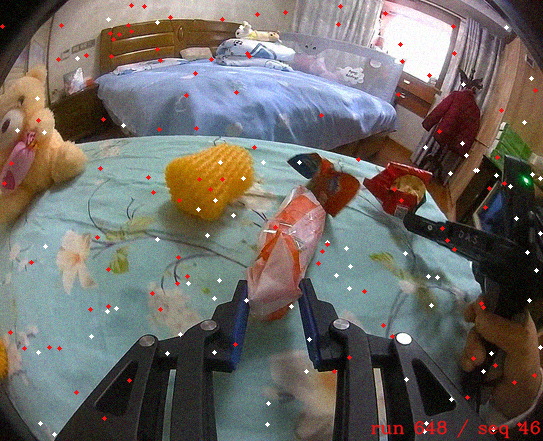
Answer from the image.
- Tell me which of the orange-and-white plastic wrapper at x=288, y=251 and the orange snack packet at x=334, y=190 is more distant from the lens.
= orange snack packet
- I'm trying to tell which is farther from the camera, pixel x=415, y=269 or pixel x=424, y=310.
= pixel x=415, y=269
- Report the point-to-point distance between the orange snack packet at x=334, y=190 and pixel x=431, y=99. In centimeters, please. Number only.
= 254.7
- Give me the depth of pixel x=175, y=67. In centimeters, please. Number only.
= 105.5
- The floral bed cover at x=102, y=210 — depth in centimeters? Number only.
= 18.7
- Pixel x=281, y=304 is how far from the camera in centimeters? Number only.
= 10.5
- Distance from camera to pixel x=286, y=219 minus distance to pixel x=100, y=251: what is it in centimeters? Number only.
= -2.5
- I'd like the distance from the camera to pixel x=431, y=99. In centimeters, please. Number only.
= 151.1
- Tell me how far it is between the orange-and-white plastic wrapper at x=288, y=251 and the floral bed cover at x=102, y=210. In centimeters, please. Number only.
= 22.2
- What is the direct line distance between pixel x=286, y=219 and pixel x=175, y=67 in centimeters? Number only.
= 163.9
